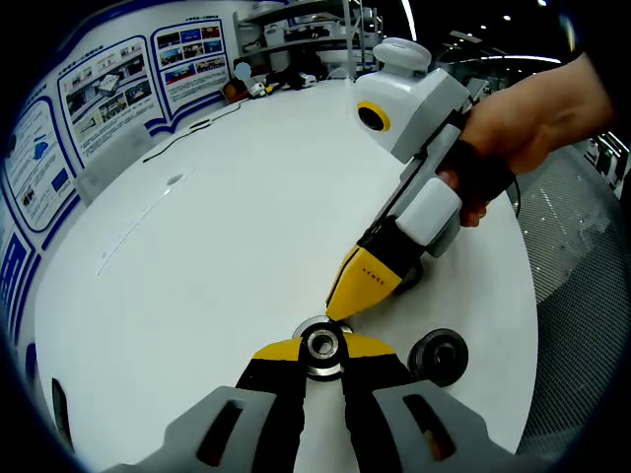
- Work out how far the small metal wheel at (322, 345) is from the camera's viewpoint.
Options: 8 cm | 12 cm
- 12 cm
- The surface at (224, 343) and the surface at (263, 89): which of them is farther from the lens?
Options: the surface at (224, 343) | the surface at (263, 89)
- the surface at (263, 89)
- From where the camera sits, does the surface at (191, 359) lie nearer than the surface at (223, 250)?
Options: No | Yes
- Yes
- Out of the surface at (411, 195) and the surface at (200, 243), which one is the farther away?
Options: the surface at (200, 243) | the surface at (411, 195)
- the surface at (200, 243)
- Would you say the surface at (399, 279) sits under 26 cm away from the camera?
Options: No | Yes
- Yes
